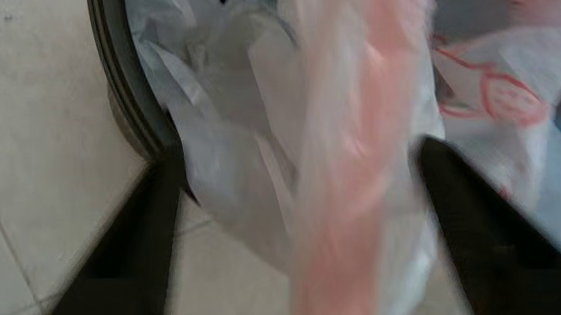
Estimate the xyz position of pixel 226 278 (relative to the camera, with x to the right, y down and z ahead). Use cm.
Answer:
(-6.1, 13.7, 45.8)

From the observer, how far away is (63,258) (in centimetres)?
37.9

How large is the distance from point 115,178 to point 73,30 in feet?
0.482

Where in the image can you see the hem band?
(353, 127)

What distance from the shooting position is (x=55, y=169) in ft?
1.237

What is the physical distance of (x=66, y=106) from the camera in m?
0.383

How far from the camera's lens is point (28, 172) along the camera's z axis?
0.367 meters

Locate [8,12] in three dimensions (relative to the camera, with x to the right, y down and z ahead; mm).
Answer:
(-245, -131, 361)

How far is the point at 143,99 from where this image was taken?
0.159 metres

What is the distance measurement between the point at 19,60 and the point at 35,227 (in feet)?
0.508

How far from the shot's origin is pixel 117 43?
15.2 centimetres

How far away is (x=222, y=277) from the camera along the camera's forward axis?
1.493 ft

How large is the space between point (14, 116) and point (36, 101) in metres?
0.023

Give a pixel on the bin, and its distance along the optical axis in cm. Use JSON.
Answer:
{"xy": [111, 58], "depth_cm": 15.3}

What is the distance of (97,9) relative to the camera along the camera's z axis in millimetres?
152

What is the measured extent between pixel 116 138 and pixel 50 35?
0.111m
